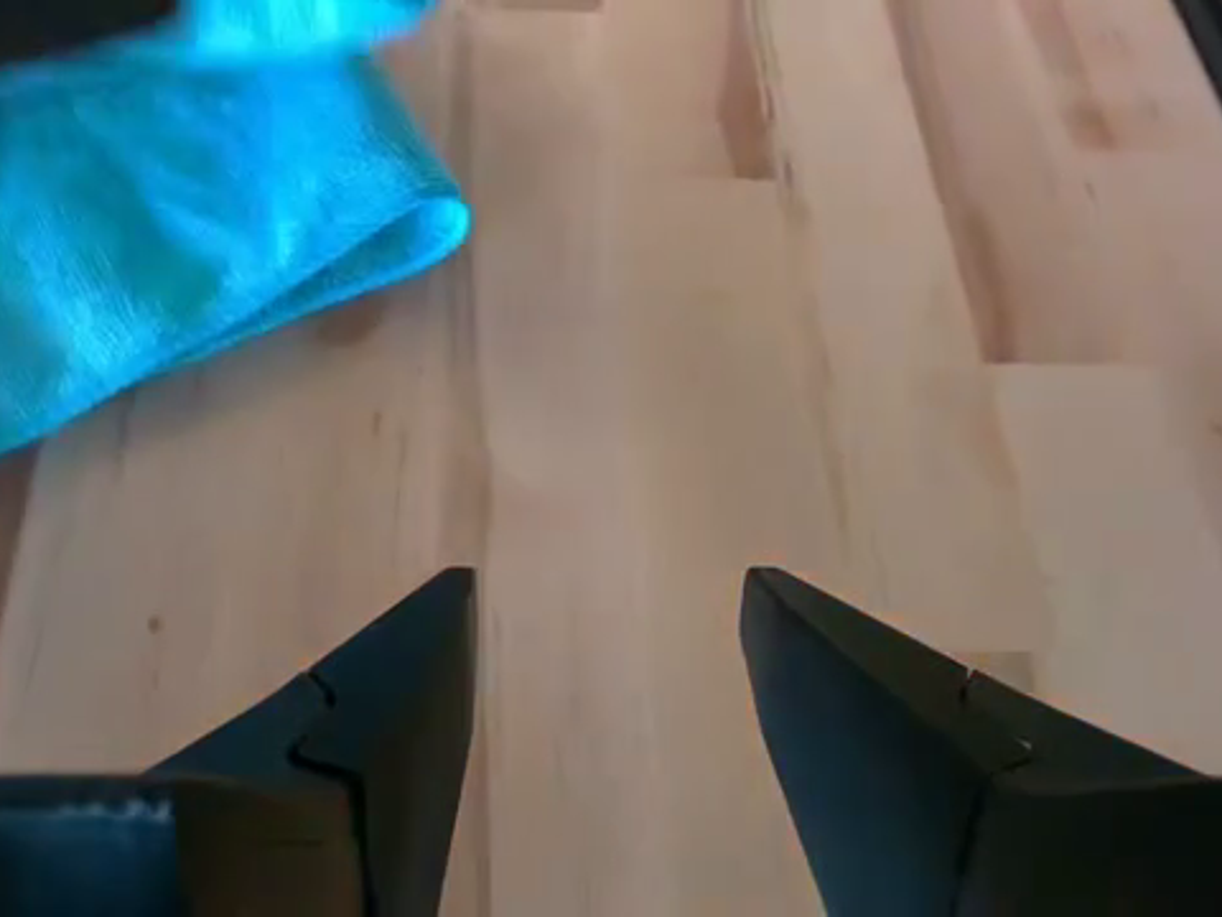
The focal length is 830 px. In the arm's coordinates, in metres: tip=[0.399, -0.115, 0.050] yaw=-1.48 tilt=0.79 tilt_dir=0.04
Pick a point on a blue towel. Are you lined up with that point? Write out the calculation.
Blue towel: at (19, 238)
Going straight down, the gripper lands at: (581, 697)
Offset right in the image ≈ -0.128 m
Offset up in the image ≈ 0.096 m
Image right, in the arm's axes = (cos(yaw), sin(yaw)) = (cos(-1.48), sin(-1.48)) = (0.091, -0.996)
Image up, in the arm's axes = (-sin(yaw), cos(yaw)) = (0.996, 0.091)
Move = offset right · image right + offset up · image up = -0.128 · (0.091, -0.996) + 0.096 · (0.996, 0.091) = (0.084, 0.136) m
New position = tip + move = (0.399, -0.115) + (0.084, 0.136) = (0.483, 0.021) m
Distance to move = √(0.084² + 0.136²) = 0.160 m
Lined up (within 0.02 m)? 0.160 ≥ 0.02, so no
